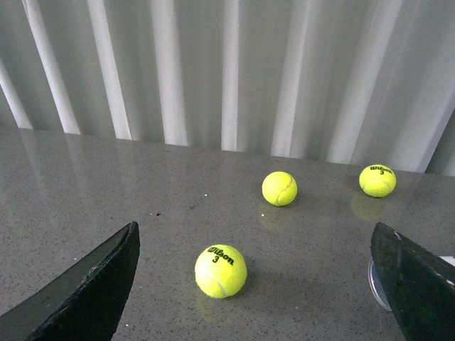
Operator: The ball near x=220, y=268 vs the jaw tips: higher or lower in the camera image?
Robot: lower
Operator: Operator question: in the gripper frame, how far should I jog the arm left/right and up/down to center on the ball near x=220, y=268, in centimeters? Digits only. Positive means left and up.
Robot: [1.7, -20.4]
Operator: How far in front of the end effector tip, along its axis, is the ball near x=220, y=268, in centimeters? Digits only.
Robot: 16.7
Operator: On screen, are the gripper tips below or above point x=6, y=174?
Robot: below
